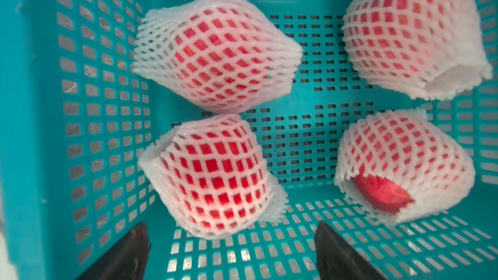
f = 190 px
Reaching the basket at [32, 109] means the fingers travel three inches left, two inches up and zero inches forward.
